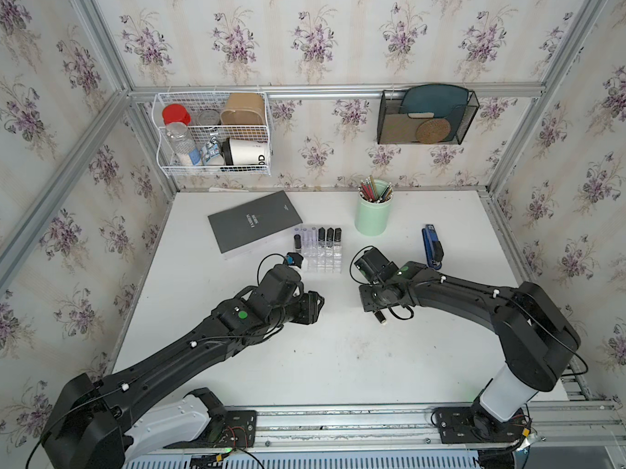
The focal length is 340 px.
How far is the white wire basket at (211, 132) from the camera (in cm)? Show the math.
Real size ≈ 22.5 cm
Endpoints: (210, 91), (212, 172)
Size in the image = √((212 − 210)² + (172 − 91)²) = 81 px
Distance = focal length × real size / size in the image = 340 × 22.5 / 81 = 94.4 cm
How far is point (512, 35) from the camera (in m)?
0.877
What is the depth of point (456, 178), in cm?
125.4
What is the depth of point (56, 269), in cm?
73.0
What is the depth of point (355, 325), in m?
0.906
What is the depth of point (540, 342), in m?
0.459
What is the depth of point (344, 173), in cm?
122.6
